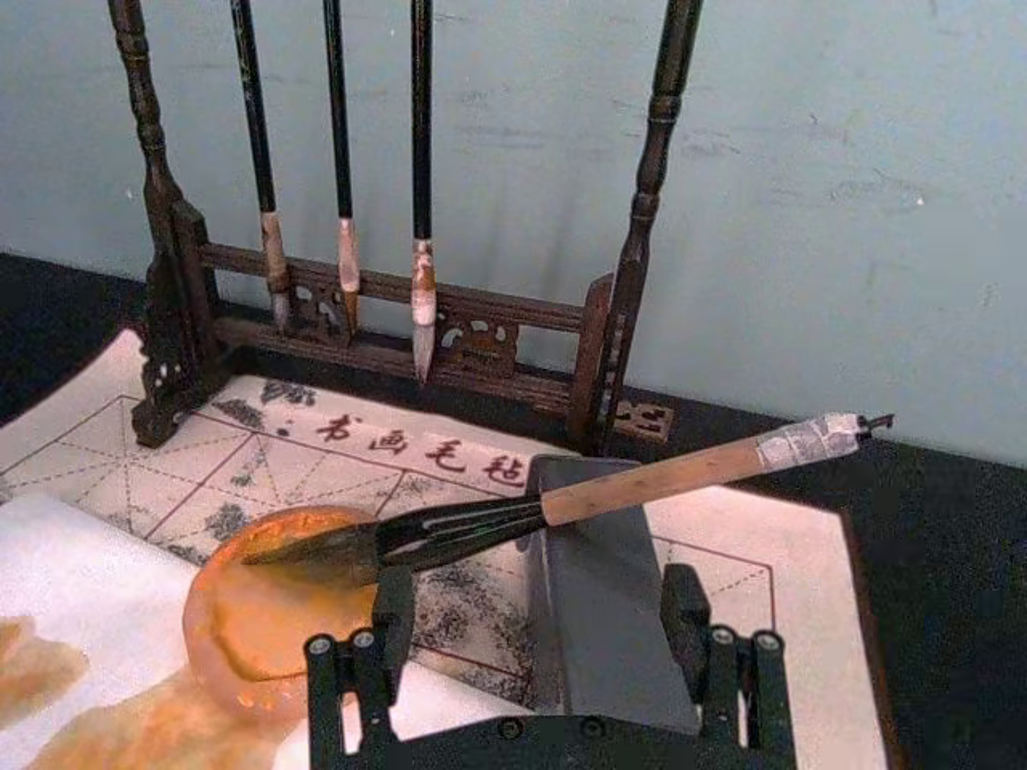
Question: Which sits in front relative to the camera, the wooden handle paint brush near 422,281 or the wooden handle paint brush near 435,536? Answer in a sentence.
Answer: The wooden handle paint brush near 435,536 is closer.

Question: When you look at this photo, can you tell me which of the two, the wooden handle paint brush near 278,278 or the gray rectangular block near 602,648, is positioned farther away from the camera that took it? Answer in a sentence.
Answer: The farther one is the wooden handle paint brush.

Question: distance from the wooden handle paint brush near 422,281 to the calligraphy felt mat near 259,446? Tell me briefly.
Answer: Just about 154 millimeters.

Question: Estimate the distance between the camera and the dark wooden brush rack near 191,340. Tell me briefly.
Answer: About 376 millimeters.

